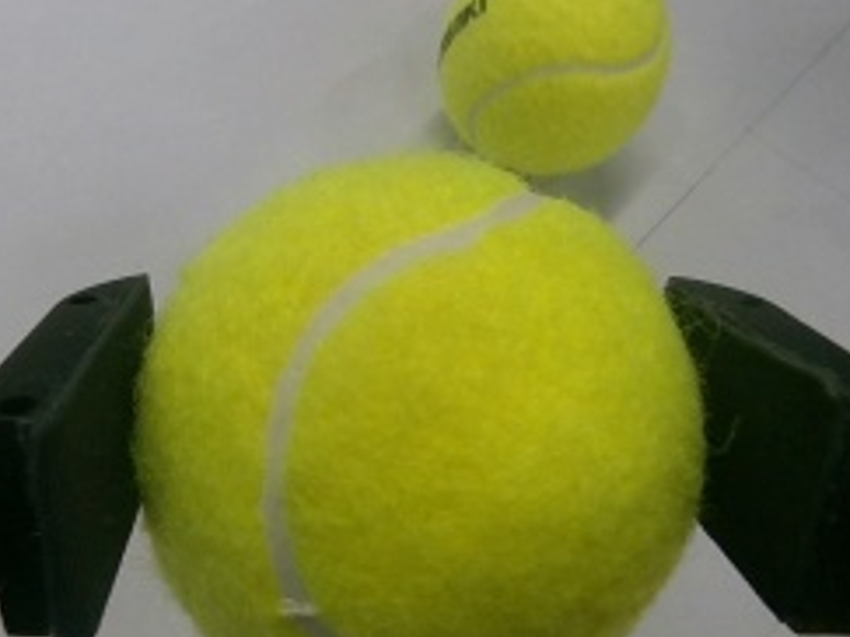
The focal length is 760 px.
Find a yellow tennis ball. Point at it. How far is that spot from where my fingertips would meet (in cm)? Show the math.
Where the fingertips would meet: pixel (389, 362), depth ≈ 10.8 cm
Yellow tennis ball: pixel (421, 439), depth ≈ 7.5 cm
Forward = object depth - fingertip depth = 7.5 - 10.8 = -3.3 cm
Right of the fingertips ≈ 0.2 cm
Down from the fingertips ≈ 0.9 cm
Distance = √(forward² + right² + down²) = √((-3.3)² + 0.2² + 0.9²) = 3.4 cm
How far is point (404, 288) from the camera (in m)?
0.08
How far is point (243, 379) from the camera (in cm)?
8.2
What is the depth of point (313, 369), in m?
0.08
